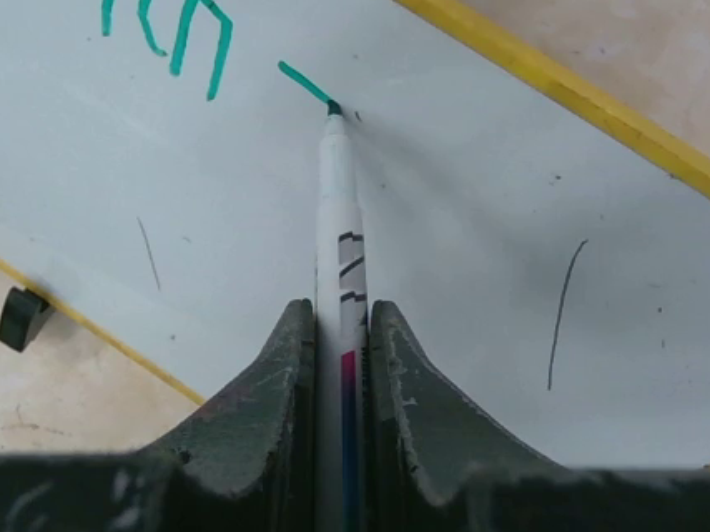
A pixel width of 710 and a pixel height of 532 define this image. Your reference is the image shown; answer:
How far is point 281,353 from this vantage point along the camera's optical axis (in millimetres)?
108

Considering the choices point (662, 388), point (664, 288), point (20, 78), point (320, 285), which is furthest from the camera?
point (20, 78)

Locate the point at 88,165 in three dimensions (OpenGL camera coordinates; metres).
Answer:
(-0.088, 0.033, -0.238)

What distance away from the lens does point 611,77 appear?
1.074ft

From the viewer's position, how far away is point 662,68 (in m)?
0.327

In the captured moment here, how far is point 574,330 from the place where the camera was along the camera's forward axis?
193mm

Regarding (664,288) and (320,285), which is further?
(664,288)

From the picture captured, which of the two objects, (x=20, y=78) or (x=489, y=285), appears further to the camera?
(x=20, y=78)

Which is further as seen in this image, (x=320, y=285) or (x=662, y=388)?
(x=662, y=388)

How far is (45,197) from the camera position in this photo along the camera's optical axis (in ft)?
0.857

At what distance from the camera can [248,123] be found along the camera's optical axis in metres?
0.193

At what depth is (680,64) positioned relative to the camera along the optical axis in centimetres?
32.6

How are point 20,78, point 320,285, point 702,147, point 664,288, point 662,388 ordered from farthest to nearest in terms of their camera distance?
point 702,147 > point 20,78 > point 662,388 > point 664,288 > point 320,285

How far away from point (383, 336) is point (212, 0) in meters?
0.101

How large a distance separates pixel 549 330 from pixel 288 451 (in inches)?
5.29

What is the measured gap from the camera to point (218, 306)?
0.259m

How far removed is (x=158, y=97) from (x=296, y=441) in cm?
14.8

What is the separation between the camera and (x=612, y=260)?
0.172m

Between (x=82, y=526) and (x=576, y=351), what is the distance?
0.180 metres

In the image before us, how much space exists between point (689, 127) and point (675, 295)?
188 mm

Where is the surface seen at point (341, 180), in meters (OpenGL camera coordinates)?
(-0.003, 0.019, -0.155)

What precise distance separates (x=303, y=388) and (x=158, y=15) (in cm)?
12.4

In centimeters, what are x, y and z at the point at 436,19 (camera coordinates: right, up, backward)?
(1.7, 5.2, -14.7)
